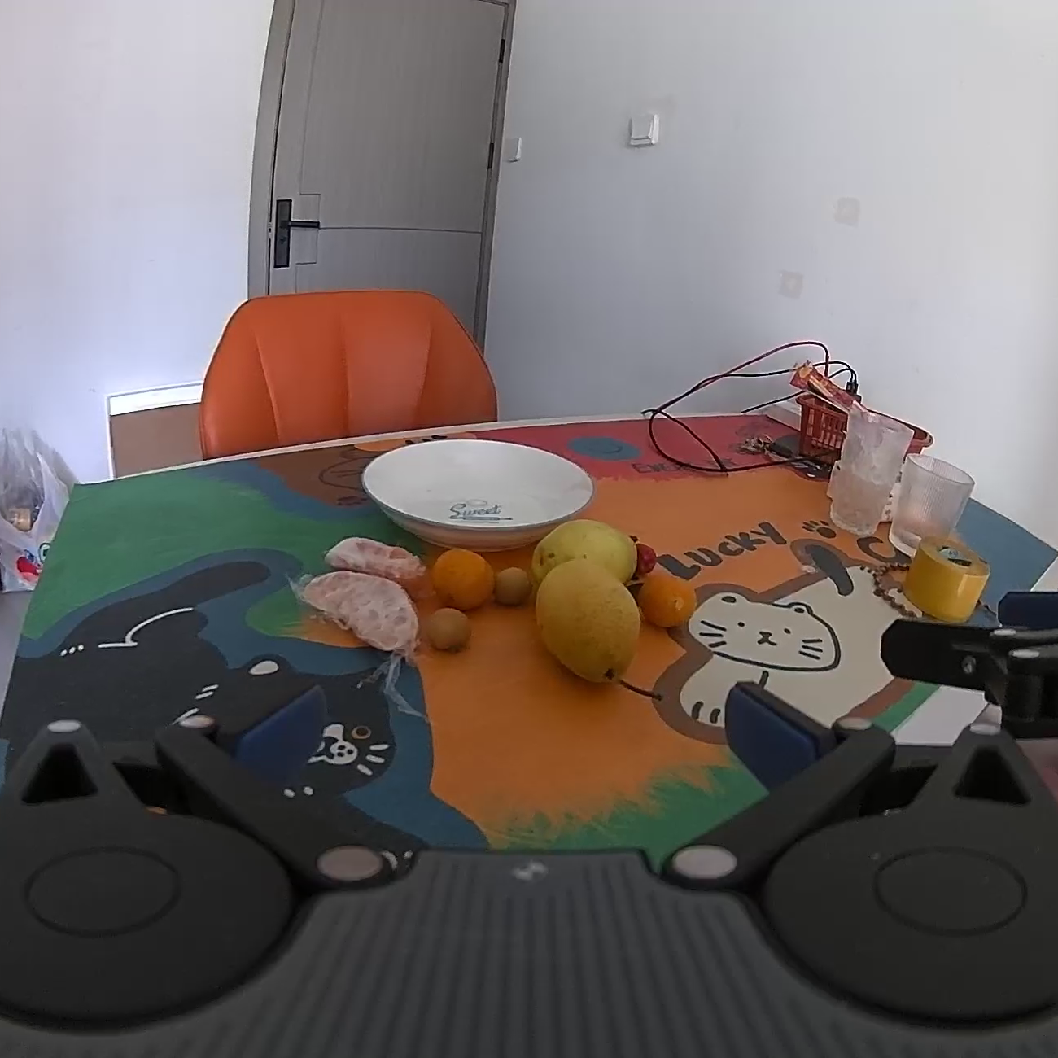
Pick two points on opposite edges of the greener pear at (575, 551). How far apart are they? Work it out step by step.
Physical size ≈ 7.5 cm
Endpoints: (534, 551), (637, 552)
Apparent size = √((637 − 534)² + (552 − 551)²) = 103 px
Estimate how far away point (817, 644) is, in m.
0.41
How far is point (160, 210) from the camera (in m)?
1.44
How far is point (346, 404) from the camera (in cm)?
94.9
